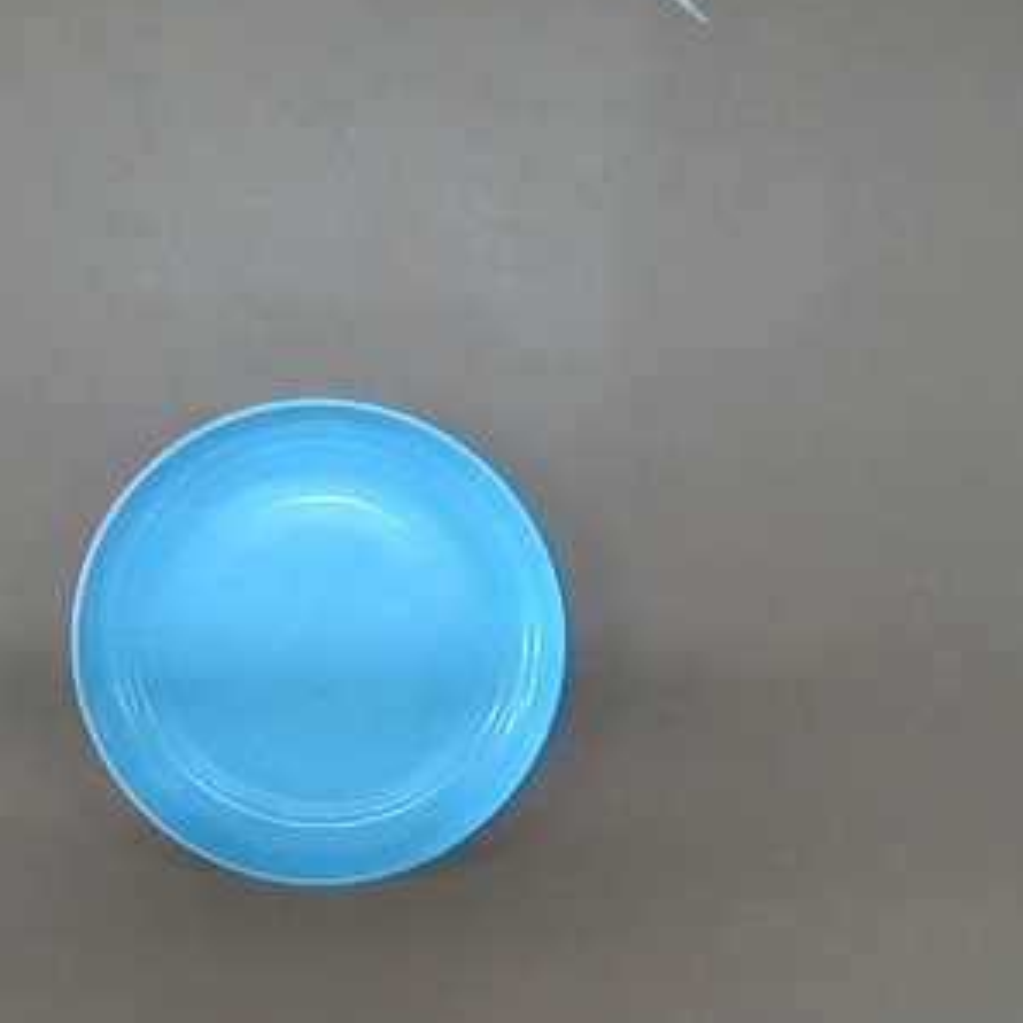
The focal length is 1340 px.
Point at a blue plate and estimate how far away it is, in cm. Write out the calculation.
Location: (318, 635)
Endpoints: (74, 642), (563, 642)
Size in pixels = 563 - 74 = 489 px
True size ~ 19.5 cm
Depth = focal length * true size / size in pixels = 1340 * 19.5 / 489 = 53.4 cm
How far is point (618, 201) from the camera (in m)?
0.538
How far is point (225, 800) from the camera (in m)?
0.550
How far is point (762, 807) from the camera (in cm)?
57.0
